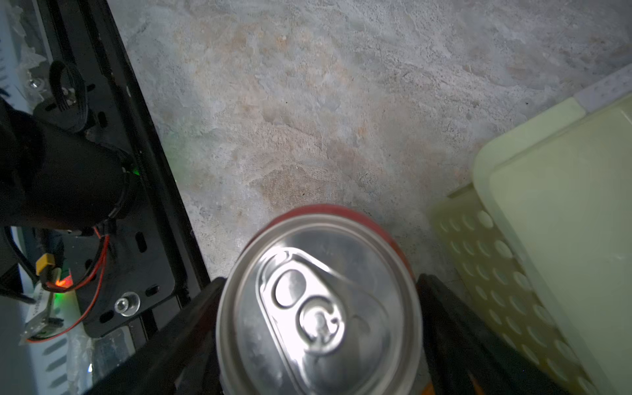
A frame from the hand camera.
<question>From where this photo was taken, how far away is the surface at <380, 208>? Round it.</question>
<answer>18 centimetres.</answer>
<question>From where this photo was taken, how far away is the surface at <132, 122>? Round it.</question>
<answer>21 centimetres.</answer>
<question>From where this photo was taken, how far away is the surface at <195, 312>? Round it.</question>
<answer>8 centimetres.</answer>
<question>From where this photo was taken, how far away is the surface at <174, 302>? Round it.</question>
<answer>17 centimetres.</answer>
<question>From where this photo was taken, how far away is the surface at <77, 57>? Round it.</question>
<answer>23 centimetres.</answer>
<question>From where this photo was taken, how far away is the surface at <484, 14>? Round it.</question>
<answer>24 centimetres.</answer>
